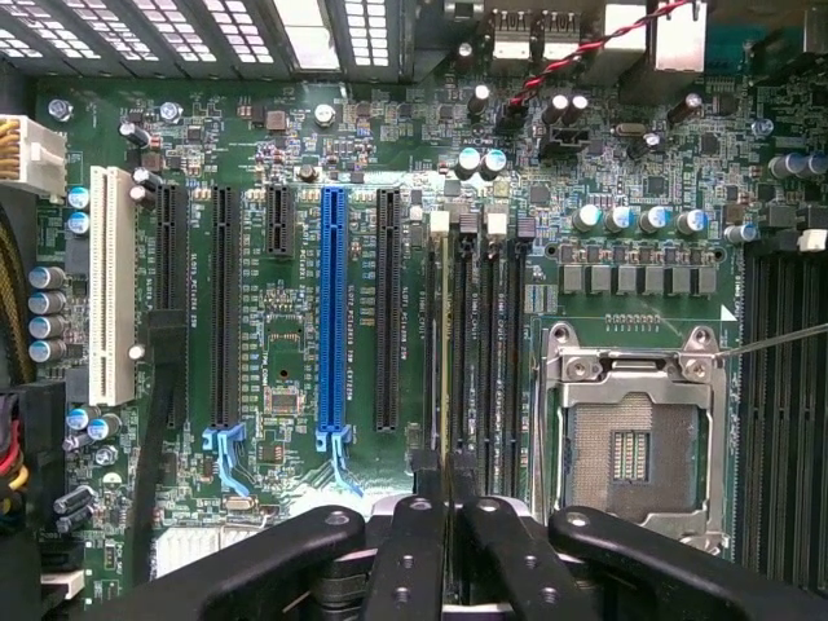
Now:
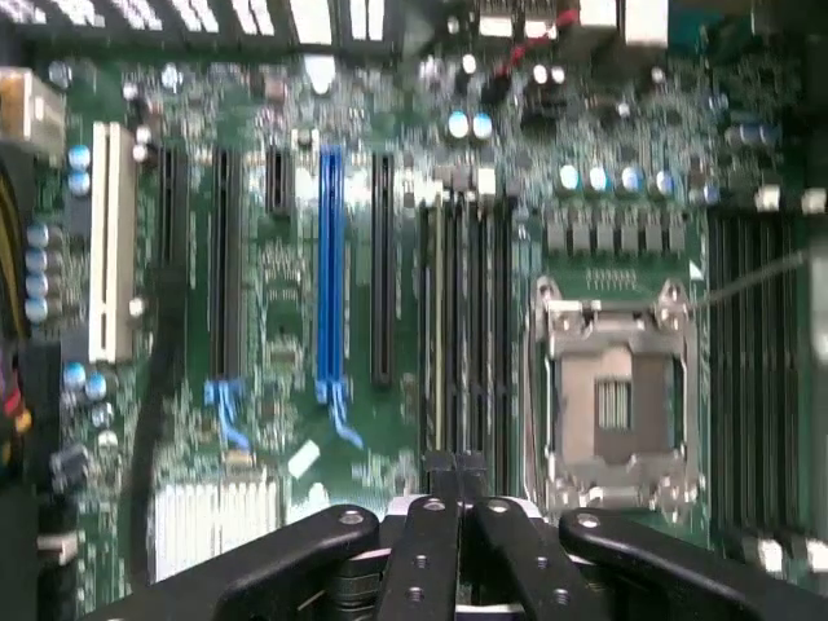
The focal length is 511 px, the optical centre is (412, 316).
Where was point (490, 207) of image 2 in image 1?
[502, 247]
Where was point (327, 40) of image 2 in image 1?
[330, 67]
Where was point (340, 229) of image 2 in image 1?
[343, 269]
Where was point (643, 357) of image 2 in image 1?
[665, 407]
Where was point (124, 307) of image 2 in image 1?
[124, 349]
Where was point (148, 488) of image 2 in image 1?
[150, 527]
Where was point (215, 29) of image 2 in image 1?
[211, 58]
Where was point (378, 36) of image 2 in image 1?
[383, 62]
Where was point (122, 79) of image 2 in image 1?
[120, 115]
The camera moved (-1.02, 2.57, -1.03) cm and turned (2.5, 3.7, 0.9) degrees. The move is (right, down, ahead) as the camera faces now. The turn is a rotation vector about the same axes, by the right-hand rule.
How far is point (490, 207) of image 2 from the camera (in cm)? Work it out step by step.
Same point in image 1: (502, 247)
Lens distortion: small
With the camera's turn undone = (502, 247) rotated by (-2.5, -3.7, -0.9) degrees = (467, 269)
Disparity in y = 269 - 207 = 62 px
Pixels from centre = 269 - 316 = -47 px
Depth = (focal length * move down - pixels from centre * move ahead) / disparity = (511 * 2.57 - (-47) * (-1.03)) / 62 = (1313.27 - 48.41) / 62 = 1264.86 / 62 = 20.4 cm
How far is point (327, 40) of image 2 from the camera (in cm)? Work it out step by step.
Same point in image 1: (330, 67)
Lens distortion: small
With the camera's turn undone = (330, 67) rotated by (-2.5, -3.7, -0.9) degrees = (294, 93)
Disparity in y = 93 - 40 = 53 px
Pixels from centre = 93 - 316 = -223 px
Depth = (focal length * move down - pixels from centre * move ahead) / disparity = (511 * 2.57 - (-223) * (-1.03)) / 53 = (1313.27 - 229.69) / 53 = 1083.58 / 53 = 20.4 cm
